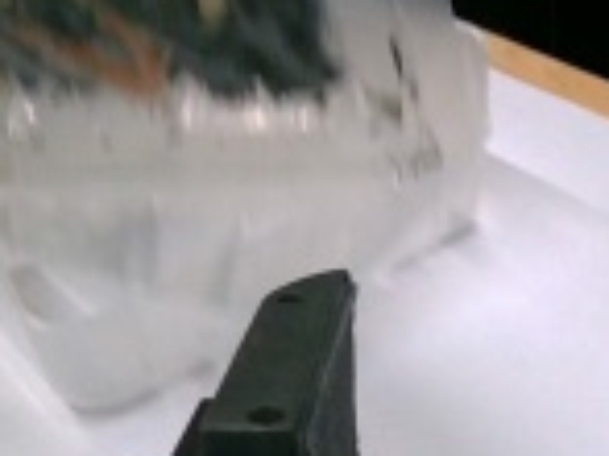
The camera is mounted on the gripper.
(1) How far away from the viewer does the point at x=590, y=89 sit?
A. 126 mm B. 1309 mm C. 600 mm D. 275 mm
Solution: C. 600 mm
(2) How far away from the viewer does the bag seen at x=163, y=72 sit?
A. 311 mm B. 211 mm C. 97 mm D. 143 mm
Solution: B. 211 mm
(3) How far away from the viewer does the point at x=250, y=283 sit?
A. 360 mm B. 248 mm
Solution: A. 360 mm
(4) How far away from the viewer does the point at x=532, y=60 sit?
A. 925 mm B. 647 mm
Solution: B. 647 mm
(5) How far away from the viewer does the point at x=561, y=213 sit?
A. 444 mm B. 230 mm
Solution: A. 444 mm
